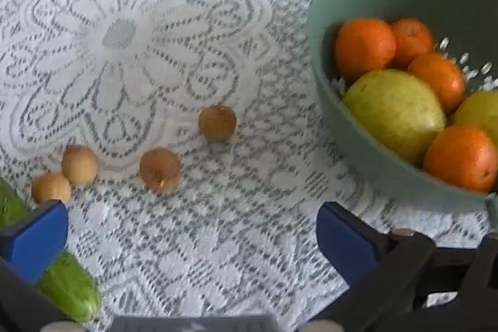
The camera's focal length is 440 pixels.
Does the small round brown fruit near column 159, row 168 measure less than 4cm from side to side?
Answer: yes
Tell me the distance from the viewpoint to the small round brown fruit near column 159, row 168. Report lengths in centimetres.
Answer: approx. 27.7cm
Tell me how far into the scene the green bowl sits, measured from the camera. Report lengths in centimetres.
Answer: approx. 28.1cm
